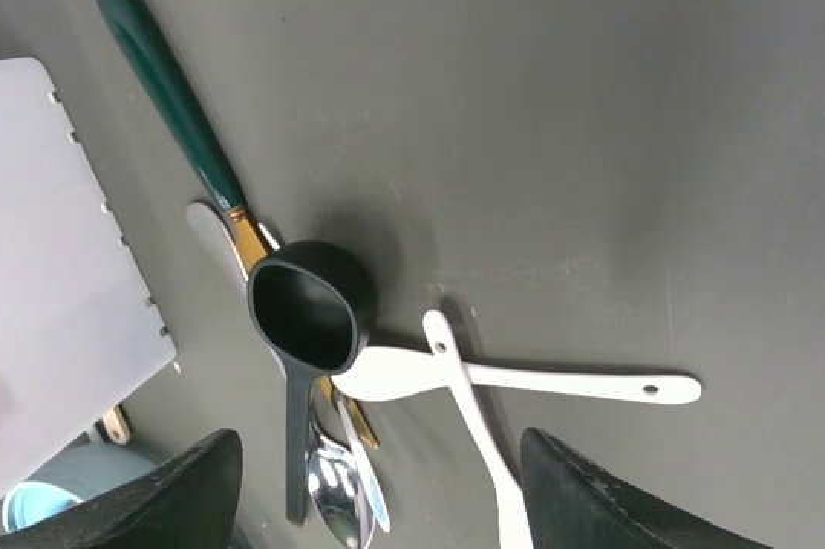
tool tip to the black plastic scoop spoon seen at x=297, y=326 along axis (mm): 72
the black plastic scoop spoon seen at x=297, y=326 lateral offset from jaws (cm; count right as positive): -3.2
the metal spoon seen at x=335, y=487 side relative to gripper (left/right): left
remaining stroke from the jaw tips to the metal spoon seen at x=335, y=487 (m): 0.050
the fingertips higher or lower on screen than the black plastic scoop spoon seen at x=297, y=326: lower
